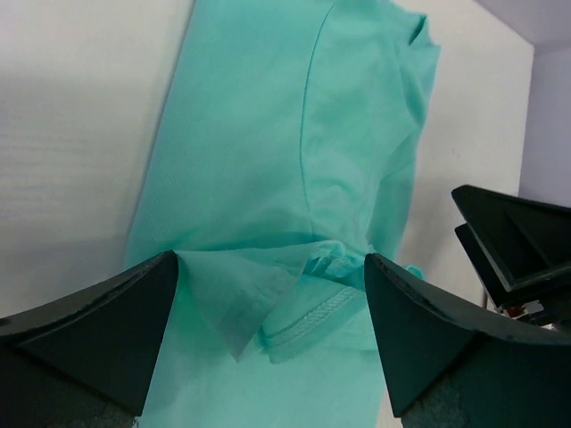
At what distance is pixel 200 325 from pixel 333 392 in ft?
0.46

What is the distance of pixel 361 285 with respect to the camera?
8.79 inches

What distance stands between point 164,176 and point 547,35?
60.0 centimetres

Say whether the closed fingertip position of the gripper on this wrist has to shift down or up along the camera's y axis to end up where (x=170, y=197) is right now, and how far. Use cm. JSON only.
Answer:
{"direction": "up", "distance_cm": 2.7}

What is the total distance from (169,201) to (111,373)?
9.1cm

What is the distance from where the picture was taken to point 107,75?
6.12 inches

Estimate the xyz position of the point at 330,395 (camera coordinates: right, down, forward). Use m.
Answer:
(0.035, 0.131, 0.258)

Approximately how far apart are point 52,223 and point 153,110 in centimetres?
6.9

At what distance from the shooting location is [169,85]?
17.4 centimetres

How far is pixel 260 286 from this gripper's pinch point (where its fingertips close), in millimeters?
18

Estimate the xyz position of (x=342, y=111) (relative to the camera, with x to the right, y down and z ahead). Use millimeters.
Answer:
(41, -74, 243)

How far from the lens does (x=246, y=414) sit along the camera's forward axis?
7.96 inches

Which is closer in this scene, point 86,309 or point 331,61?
point 86,309

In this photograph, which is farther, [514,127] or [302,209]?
[514,127]

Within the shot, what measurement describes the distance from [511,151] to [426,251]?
28.7 centimetres

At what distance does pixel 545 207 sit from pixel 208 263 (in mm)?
205

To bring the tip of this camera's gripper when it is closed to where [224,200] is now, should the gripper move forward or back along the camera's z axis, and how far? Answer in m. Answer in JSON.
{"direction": "forward", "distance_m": 0.037}

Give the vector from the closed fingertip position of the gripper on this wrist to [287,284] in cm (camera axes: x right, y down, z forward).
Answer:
(0.7, 1.5, 1.8)

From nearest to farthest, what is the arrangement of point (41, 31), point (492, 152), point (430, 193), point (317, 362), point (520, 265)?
point (41, 31), point (520, 265), point (317, 362), point (430, 193), point (492, 152)

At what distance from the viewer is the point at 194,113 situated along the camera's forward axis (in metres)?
0.17

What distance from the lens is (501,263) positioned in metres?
0.22

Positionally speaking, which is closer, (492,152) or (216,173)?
(216,173)

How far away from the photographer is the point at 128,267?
0.16 meters

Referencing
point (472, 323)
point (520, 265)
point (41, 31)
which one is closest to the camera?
point (472, 323)

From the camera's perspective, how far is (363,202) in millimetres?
265

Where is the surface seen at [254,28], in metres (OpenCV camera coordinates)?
(-0.015, -0.101, 0.186)

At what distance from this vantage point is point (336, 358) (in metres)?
0.26
